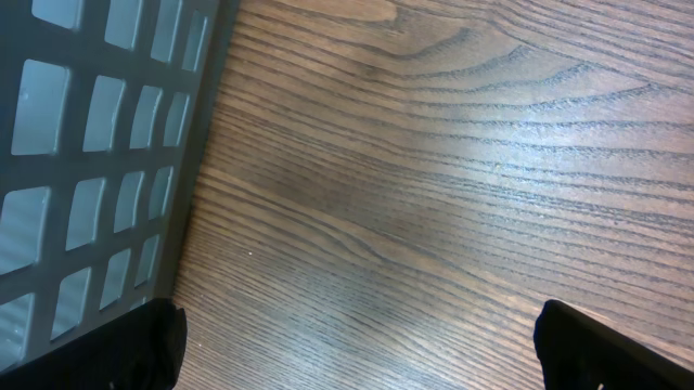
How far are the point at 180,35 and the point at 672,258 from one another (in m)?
0.261

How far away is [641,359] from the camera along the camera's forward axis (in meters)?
0.064

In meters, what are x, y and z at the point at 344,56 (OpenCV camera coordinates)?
(-0.002, -0.078, 0.199)

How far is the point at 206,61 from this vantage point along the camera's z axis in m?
0.179

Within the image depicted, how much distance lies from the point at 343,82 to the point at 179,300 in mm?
180

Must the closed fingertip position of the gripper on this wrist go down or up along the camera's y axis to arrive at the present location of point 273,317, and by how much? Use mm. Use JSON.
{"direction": "down", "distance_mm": 45}

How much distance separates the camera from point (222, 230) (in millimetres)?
226

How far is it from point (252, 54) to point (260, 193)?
8.3 centimetres

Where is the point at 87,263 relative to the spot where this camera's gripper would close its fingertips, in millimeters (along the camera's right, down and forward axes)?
(-98, -8, 37)

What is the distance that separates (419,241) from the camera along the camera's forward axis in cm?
20.4

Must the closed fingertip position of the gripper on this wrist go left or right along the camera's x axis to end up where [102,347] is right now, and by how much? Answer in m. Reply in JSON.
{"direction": "left", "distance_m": 0.047}

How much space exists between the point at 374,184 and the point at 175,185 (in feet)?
0.353

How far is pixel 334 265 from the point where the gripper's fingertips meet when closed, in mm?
121

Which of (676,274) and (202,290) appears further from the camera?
(202,290)

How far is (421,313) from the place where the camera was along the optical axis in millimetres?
210

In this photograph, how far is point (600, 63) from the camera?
17.7 cm

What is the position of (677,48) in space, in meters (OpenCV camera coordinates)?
(0.160, -0.072, 0.170)

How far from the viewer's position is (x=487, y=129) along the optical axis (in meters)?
0.190

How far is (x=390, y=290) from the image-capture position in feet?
0.693

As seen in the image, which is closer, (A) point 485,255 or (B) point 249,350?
(A) point 485,255

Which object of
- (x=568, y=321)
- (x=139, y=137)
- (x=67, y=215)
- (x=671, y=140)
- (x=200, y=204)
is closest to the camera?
(x=568, y=321)

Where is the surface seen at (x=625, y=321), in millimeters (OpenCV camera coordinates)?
(151, 68, 190)

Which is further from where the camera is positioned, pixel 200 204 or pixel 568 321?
pixel 200 204

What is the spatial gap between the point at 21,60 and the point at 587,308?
0.256m

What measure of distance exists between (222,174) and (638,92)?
232mm

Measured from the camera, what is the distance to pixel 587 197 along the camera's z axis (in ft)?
0.609

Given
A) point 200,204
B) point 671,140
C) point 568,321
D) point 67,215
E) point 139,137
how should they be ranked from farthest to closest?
point 200,204 > point 671,140 > point 139,137 > point 67,215 > point 568,321
